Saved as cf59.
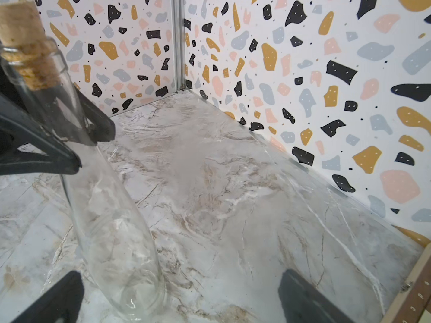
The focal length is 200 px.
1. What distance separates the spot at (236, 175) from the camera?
49.0 centimetres
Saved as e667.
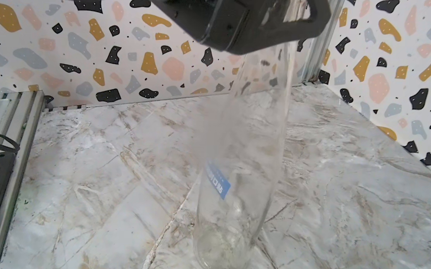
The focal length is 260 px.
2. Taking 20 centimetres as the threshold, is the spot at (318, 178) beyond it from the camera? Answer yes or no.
Yes
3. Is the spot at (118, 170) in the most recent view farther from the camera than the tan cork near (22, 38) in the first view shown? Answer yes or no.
Yes
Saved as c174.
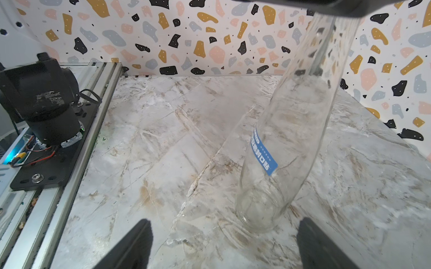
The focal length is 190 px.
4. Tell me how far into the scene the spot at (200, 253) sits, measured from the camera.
25.7 centimetres
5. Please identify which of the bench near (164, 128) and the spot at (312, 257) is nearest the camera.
The spot at (312, 257)
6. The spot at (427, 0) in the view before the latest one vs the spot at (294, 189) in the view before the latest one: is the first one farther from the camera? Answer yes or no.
Yes
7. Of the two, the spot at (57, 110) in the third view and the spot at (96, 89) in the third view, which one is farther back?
The spot at (96, 89) in the third view
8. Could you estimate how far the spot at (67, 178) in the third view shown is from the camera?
31.5 centimetres
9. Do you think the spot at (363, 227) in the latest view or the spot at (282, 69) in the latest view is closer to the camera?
The spot at (363, 227) in the latest view
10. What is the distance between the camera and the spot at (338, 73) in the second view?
73.5 centimetres
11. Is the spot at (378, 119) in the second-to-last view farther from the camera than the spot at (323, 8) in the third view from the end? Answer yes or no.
Yes
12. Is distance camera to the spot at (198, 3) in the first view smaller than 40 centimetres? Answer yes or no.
No
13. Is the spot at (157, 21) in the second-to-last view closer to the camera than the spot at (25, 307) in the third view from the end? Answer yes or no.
No
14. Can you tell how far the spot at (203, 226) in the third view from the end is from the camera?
38.6 centimetres
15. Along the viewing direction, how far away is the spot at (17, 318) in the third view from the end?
5.5 centimetres
